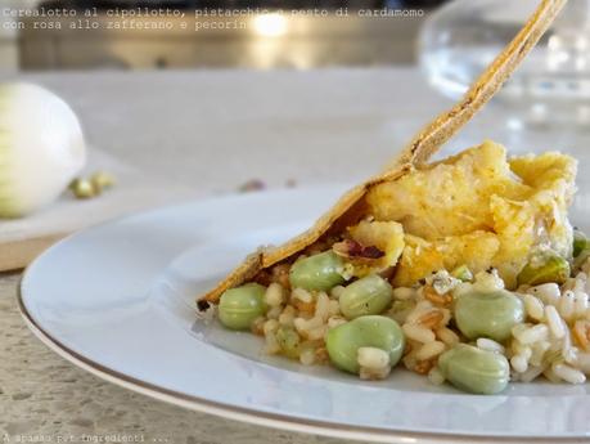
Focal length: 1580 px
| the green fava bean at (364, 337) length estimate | 2 centimetres |
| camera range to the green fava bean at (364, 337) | 37 centimetres |
